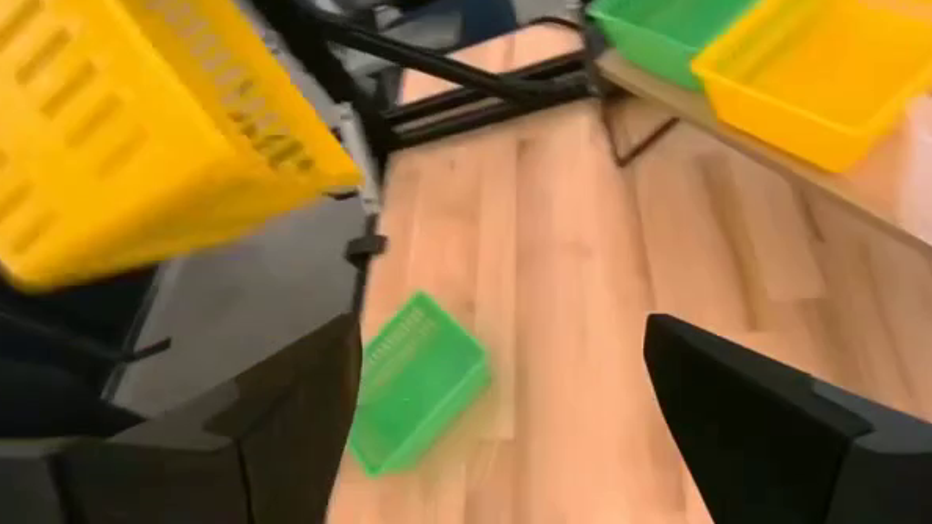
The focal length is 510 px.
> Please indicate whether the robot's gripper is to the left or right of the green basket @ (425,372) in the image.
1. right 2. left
1
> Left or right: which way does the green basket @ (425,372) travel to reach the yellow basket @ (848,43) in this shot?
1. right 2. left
1
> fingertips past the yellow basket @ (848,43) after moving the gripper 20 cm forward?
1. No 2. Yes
1
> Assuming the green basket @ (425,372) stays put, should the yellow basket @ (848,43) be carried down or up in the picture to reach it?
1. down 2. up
1
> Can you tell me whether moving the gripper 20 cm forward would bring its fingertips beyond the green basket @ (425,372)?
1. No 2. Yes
1
